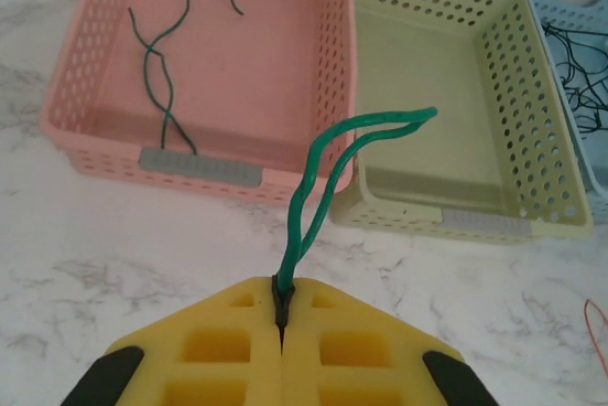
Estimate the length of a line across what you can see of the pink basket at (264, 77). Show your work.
True span ≈ 21.2 cm
Edge pixels: (72, 22), (354, 67)
Span in the image = sqrt((354 - 72)^2 + (67 - 22)^2) = 286 px
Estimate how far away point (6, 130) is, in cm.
33.8
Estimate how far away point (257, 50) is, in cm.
43.0
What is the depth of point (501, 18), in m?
0.48
